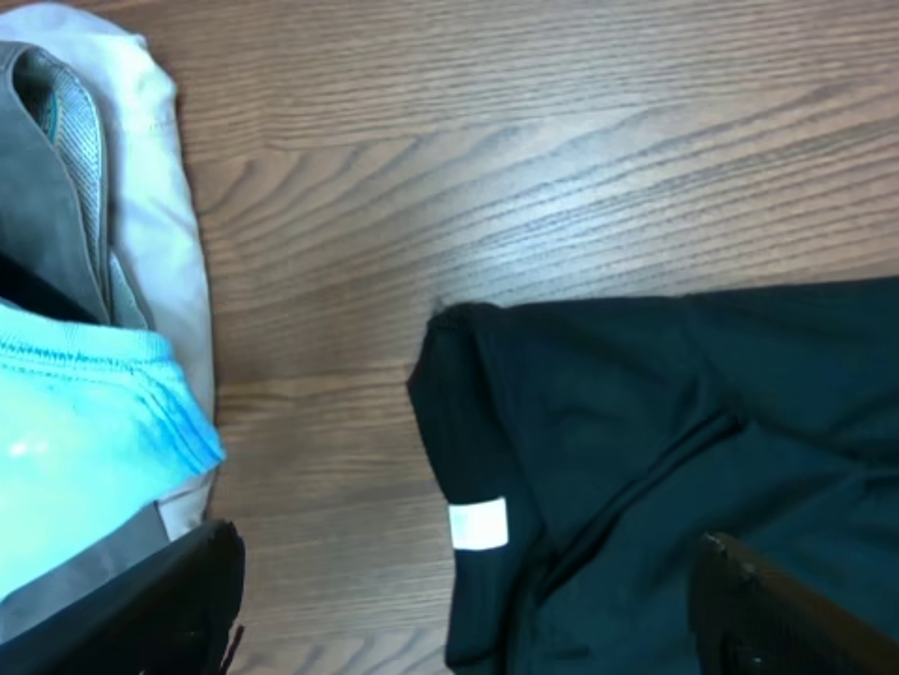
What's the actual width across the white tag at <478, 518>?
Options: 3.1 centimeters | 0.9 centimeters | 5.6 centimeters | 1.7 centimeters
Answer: 3.1 centimeters
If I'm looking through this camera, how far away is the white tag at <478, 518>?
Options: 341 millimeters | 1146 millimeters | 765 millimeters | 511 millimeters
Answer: 341 millimeters
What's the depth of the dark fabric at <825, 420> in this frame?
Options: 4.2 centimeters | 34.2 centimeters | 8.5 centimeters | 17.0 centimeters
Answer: 34.2 centimeters
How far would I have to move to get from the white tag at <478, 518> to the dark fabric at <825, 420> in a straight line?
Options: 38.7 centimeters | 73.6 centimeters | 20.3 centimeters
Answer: 20.3 centimeters
